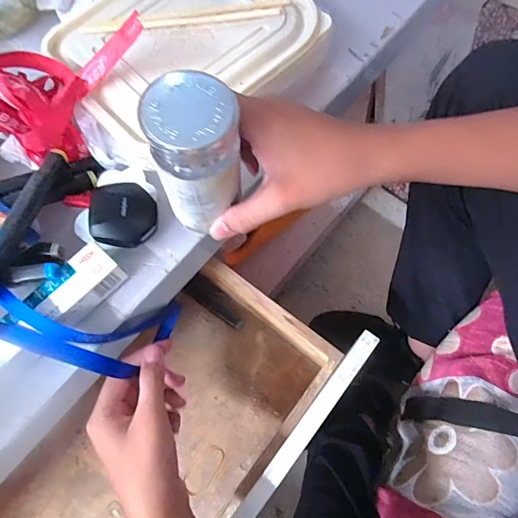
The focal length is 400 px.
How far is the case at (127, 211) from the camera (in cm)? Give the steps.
Edge pixels: (88, 215), (158, 215)
True size ≈ 5.9 cm
Apparent size = 158 − 88 = 70 px
Distance = focal length × true size / apparent size = 400 × 5.9 / 70 = 33.7 cm
